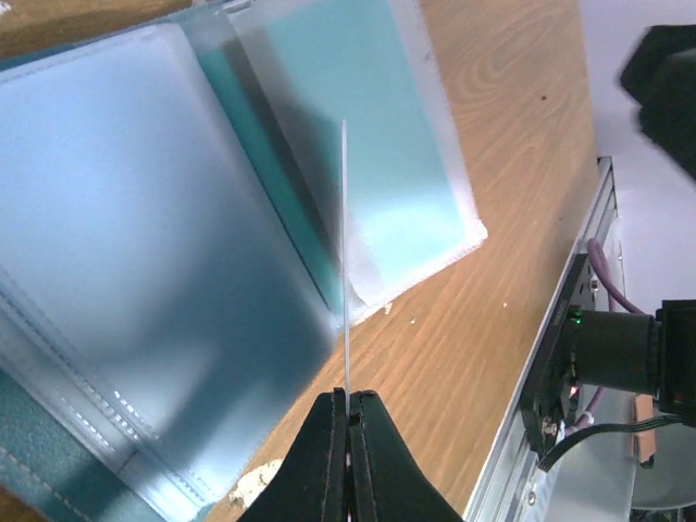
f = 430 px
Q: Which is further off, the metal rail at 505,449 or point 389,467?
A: the metal rail at 505,449
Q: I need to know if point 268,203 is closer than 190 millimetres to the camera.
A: yep
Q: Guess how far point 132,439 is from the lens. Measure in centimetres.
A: ~8.8 centimetres
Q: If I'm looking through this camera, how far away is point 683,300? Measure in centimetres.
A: ~30.4 centimetres
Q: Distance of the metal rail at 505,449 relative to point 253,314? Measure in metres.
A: ~0.239 metres
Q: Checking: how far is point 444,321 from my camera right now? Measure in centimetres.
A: ~21.3 centimetres
